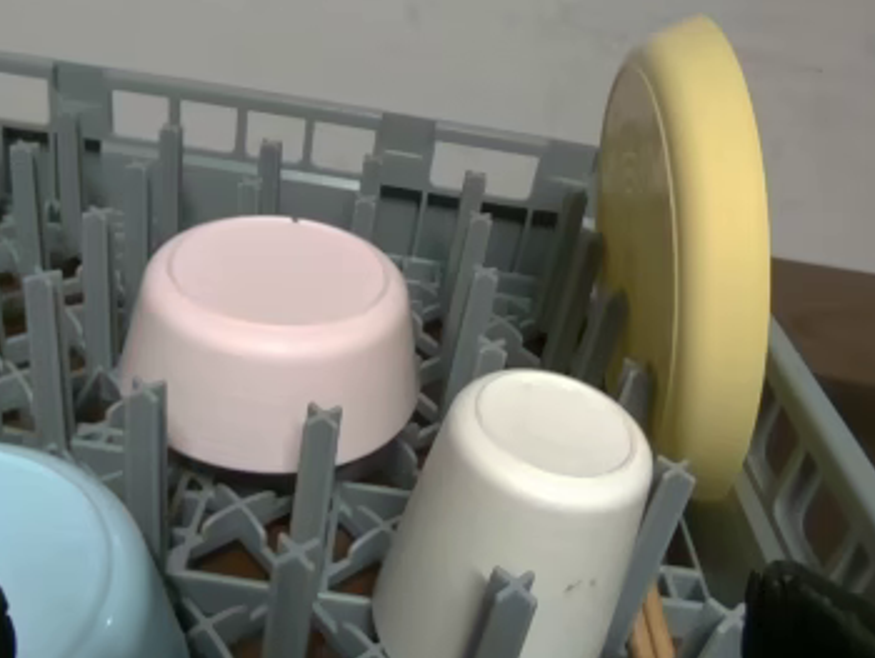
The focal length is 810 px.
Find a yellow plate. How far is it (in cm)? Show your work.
Location: (681, 211)
Edge pixels: (670, 30), (698, 499)
Size in pixels = √((698 − 670)² + (499 − 30)²) = 470 px
True size ≈ 16.1 cm
Distance from the camera = focal length × true size / size in pixels = 810 × 16.1 / 470 = 27.7 cm
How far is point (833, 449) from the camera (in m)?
0.254
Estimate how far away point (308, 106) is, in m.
0.482
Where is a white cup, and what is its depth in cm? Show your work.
Location: (526, 506)
Edge pixels: (409, 510), (620, 580)
Size in pixels = √((620 − 409)² + (580 − 510)²) = 222 px
True size ≈ 6.3 cm
Distance from the camera = focal length × true size / size in pixels = 810 × 6.3 / 222 = 23.0 cm
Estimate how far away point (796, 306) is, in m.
0.567
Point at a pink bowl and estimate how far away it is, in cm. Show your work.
Location: (271, 326)
Edge pixels: (126, 345), (411, 345)
Size in pixels = 411 − 126 = 285 px
True size ≈ 11.0 cm
Distance from the camera = focal length × true size / size in pixels = 810 × 11.0 / 285 = 31.3 cm
